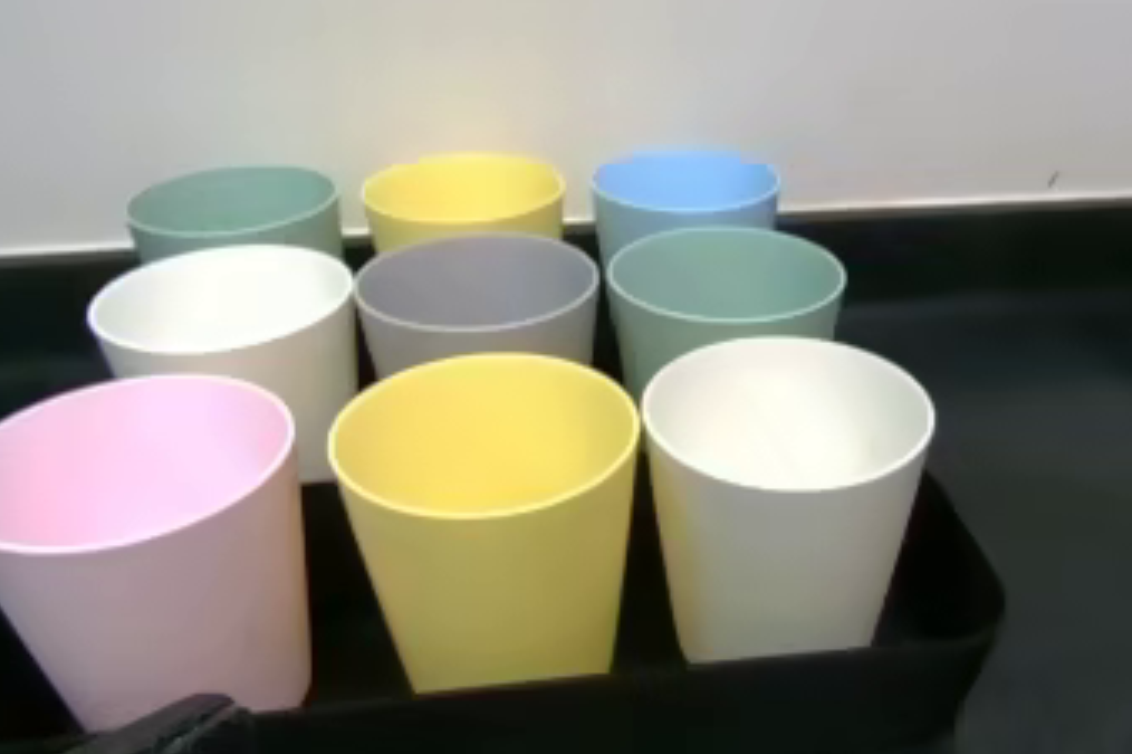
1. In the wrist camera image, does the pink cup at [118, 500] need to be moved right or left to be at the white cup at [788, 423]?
Right.
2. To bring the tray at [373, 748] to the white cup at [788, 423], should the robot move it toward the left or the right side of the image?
Right.
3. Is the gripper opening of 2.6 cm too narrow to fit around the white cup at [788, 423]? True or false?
True.
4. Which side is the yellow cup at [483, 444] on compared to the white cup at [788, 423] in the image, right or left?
Left.
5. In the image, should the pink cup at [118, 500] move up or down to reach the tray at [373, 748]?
Down.
